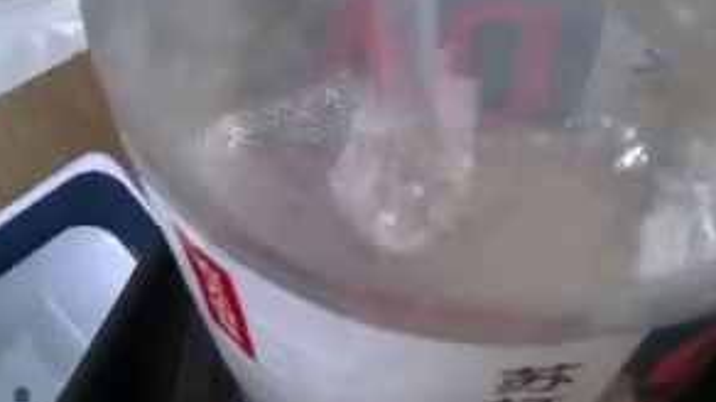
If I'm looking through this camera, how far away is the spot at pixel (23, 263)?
235 mm.
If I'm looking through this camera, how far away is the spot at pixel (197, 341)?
91 mm.
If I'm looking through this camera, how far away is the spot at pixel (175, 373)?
87 mm.
